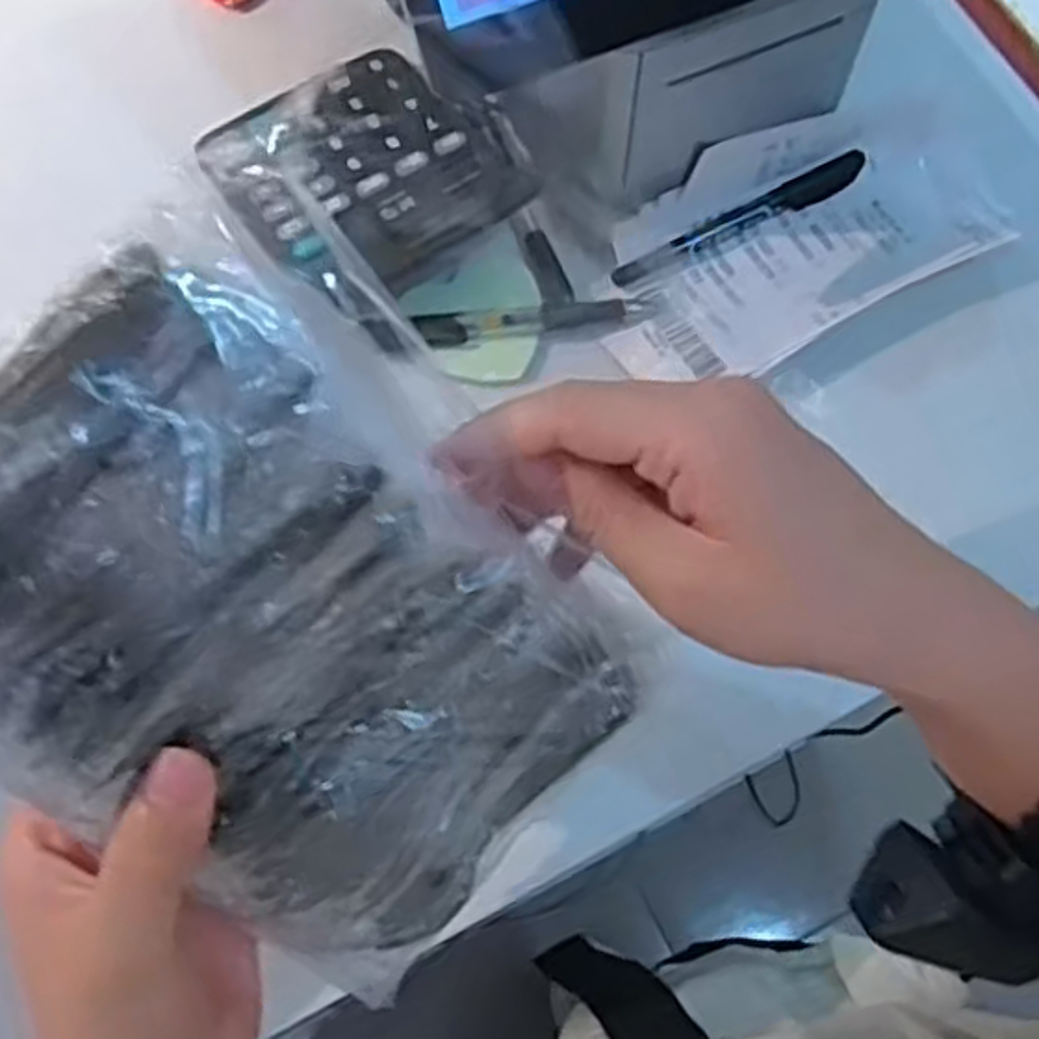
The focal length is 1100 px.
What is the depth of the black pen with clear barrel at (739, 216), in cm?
53.2
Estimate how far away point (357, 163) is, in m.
0.519
